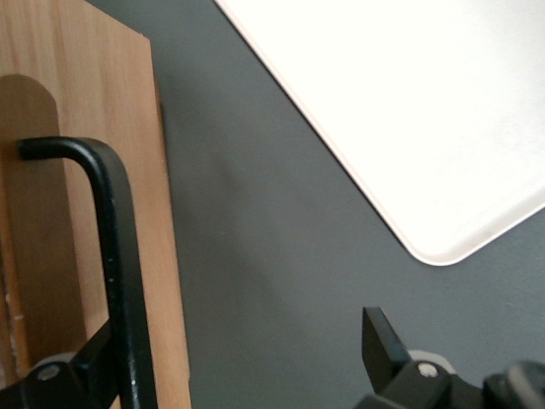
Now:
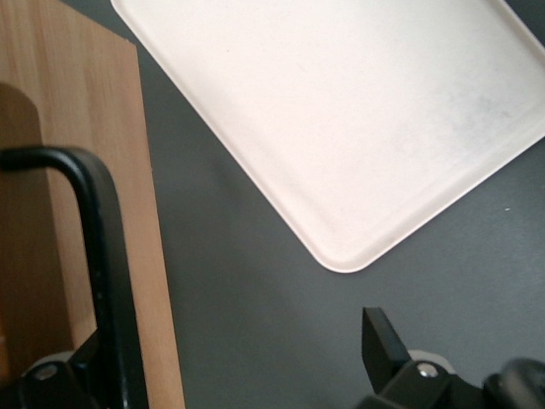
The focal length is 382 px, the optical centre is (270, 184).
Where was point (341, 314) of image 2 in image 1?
[429, 308]
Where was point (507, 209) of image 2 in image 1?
out of view
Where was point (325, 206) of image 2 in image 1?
[419, 198]
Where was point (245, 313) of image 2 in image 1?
[328, 304]
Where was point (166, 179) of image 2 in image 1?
[253, 166]
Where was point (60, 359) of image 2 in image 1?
on the gripper
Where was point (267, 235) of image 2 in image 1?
[356, 226]
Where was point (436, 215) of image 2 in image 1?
[536, 210]
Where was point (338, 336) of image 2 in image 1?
[424, 330]
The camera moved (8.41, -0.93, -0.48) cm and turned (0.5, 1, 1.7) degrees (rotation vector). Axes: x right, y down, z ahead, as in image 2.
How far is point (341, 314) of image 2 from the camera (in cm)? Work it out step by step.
Same point in image 1: (429, 308)
Lens distortion: small
With the camera's turn undone = (429, 308) rotated by (-0.5, -1, -1.7) degrees = (425, 306)
Parallax in x = 425 - 341 = 84 px
Pixels from centre = 425 - 270 = 155 px
Depth = (focal length * move right - pixels from centre * move ahead) / parallax = (382 * 8.41 - 155 * (-0.48)) / 84 = (3212.62 - (-74.4)) / 84 = 3287.02 / 84 = 39.1 cm
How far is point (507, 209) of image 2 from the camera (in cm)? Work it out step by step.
Same point in image 1: out of view, so can't triangulate
Depth by eye ~ 34.7 cm
